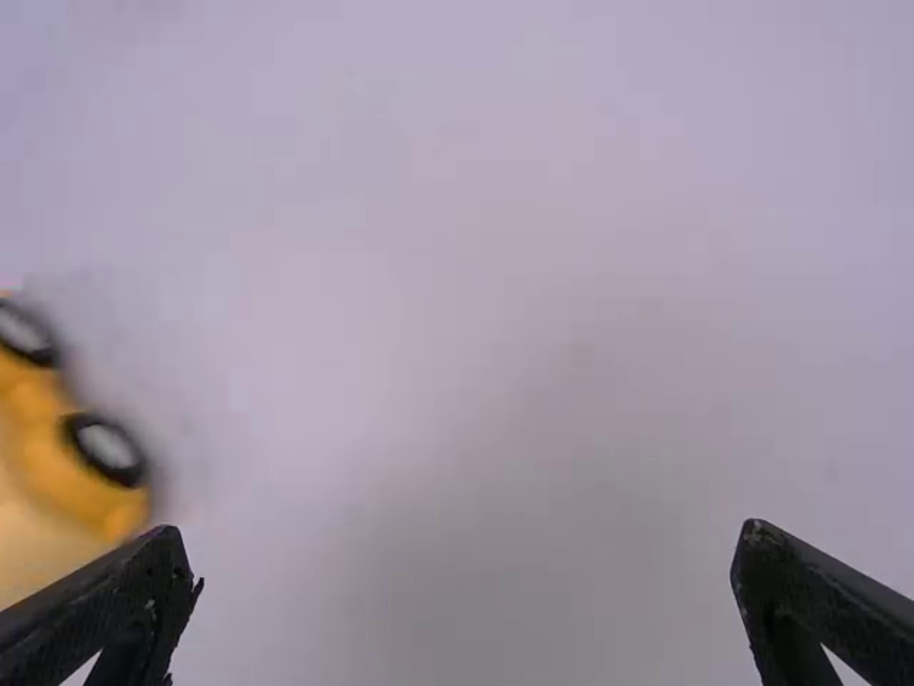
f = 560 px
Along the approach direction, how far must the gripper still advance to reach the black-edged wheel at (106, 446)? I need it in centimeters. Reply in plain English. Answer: 6.0 centimeters.
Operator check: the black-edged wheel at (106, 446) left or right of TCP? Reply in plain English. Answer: For the black-edged wheel at (106, 446), it's left.
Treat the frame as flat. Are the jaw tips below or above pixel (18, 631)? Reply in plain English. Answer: In the frame, the jaw tips are above pixel (18, 631).
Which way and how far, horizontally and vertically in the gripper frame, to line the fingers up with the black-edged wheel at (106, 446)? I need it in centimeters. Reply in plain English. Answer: The gripper should go 10.2 centimeters left and 2.1 centimeters down.
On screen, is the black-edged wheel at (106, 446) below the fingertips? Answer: No.
